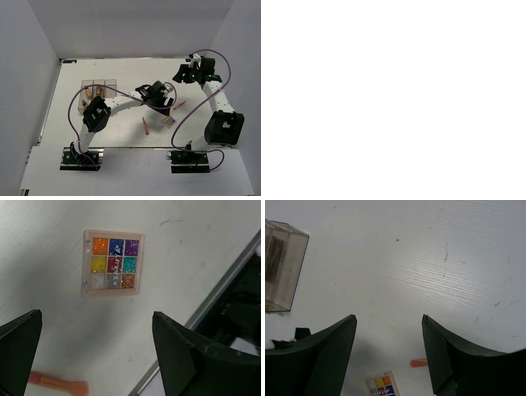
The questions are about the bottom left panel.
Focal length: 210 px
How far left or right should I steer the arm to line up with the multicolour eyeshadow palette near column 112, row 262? 0.014 m right
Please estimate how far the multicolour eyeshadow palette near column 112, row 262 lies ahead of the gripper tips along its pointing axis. Approx. 0.092 m
